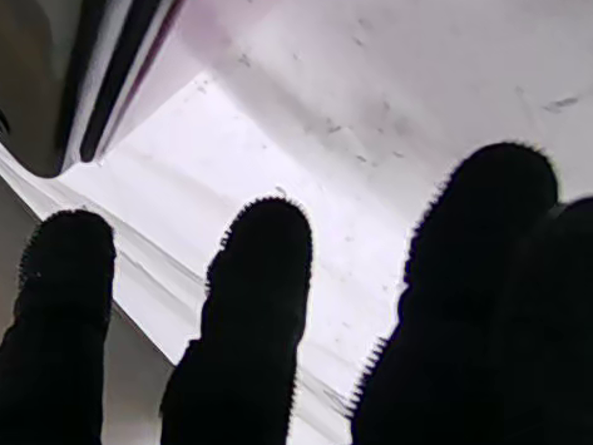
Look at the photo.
How far are the surface at <31, 110> and the surface at <345, 154> from each other, in cm? A rough figure will do.
Answer:
About 10 centimeters.
Looking at this photo, is the surface at <31, 110> farther from the camera than the surface at <537, 59>? Answer yes or no.
Answer:
No.
Tell me how far into the scene the surface at <84, 97> sits, measured from the camera. (Unit: cm) A rough figure will do.
Answer:
About 11 centimeters.
So which is further, the surface at <454, 60> or the surface at <345, 154>?
Answer:
The surface at <345, 154>.
Give me the depth of the surface at <386, 241>. (Unit: cm) A rough figure will do.
Answer:
About 22 centimeters.
Is distance camera to the surface at <428, 58> smaller than 30 centimeters? Answer yes or no.
Answer:
Yes.
